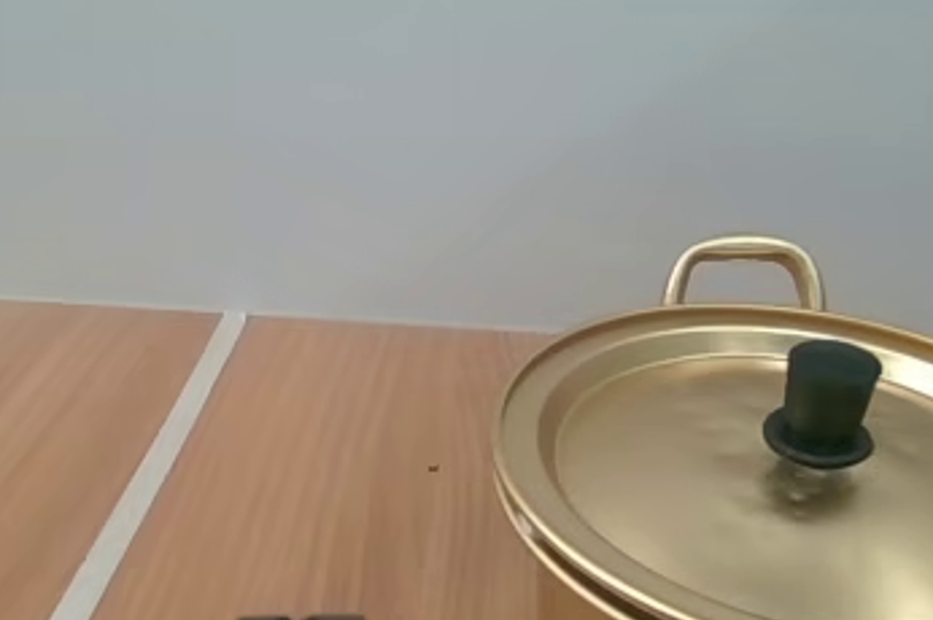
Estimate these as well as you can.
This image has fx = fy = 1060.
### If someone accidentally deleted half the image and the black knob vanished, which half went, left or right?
right

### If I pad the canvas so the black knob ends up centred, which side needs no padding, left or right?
left

